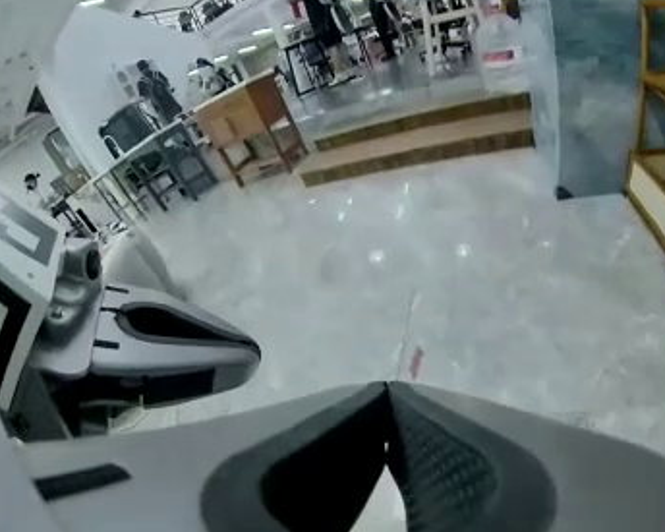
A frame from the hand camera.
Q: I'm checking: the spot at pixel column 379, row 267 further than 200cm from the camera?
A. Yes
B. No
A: B.
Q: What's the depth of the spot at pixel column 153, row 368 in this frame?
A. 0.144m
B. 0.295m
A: A.
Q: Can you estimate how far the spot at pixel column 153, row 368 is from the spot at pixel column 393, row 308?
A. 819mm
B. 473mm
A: A.
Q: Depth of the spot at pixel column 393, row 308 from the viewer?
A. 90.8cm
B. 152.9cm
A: A.
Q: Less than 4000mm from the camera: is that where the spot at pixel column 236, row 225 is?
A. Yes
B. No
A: A.
